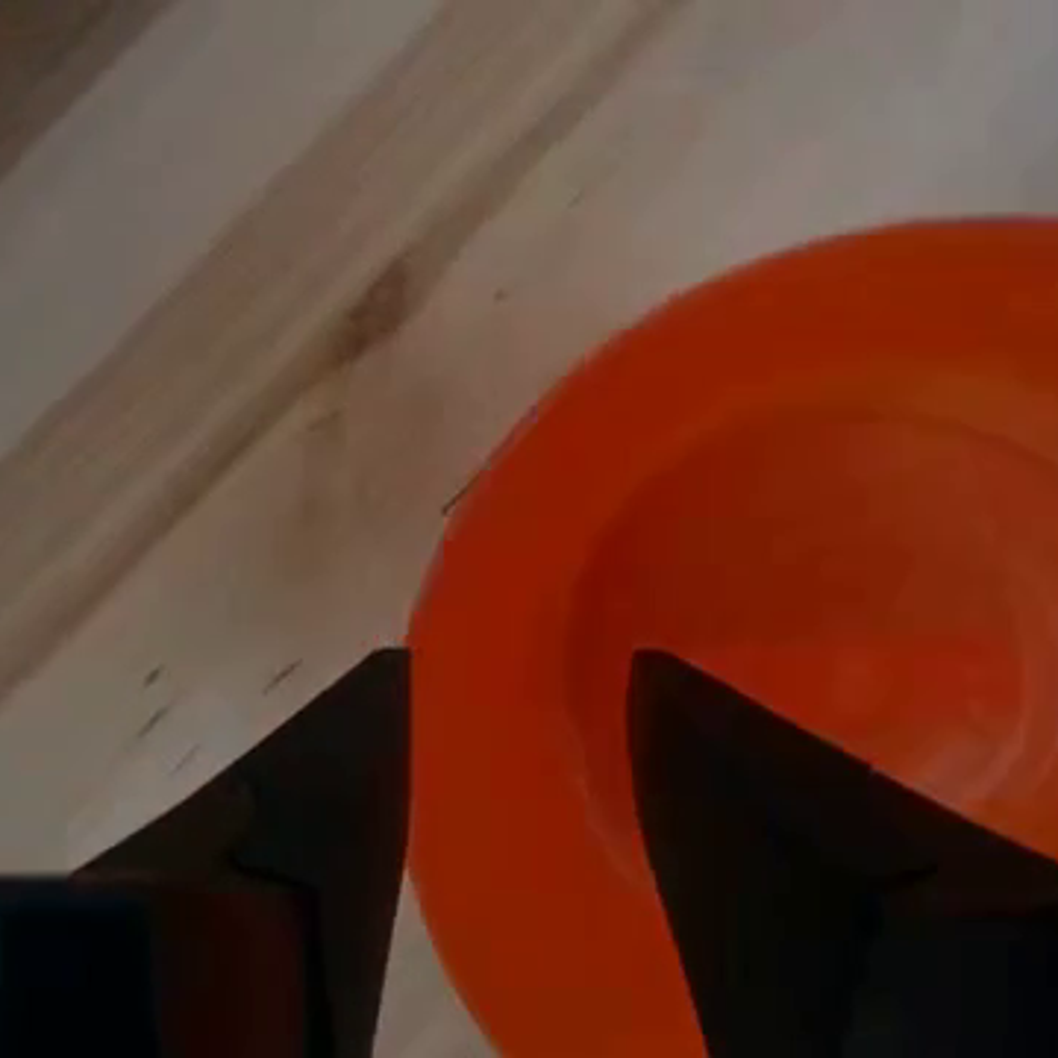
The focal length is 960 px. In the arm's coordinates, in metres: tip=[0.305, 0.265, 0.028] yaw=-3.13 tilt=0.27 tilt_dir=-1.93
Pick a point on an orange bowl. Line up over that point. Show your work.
Orange bowl: pixel (1047, 633)
Where the gripper would land: (490, 634)
Error right in the image: about 0.084 m
Error up in the image: about 0.001 m
Image right, in the arm's axes = (cos(yaw), sin(yaw)) = (cos(-3.13), sin(-3.13)) = (-1.000, -0.012)
Image up, in the arm's axes = (-sin(yaw), cos(yaw)) = (0.012, -1.000)
Move = error right * image right + error up * image up = 0.084 * (-1.000, -0.012) + 0.001 * (0.012, -1.000) = (-0.084, -0.002) m
Goal = tip + move = (0.305, 0.265) + (-0.084, -0.002) = (0.221, 0.263) m
Length of the move = sqrt((-0.084)^2 + (-0.002)^2) = 0.084 m
Lined up to begin with (within 0.02 m)? 0.084 >= 0.02, so no
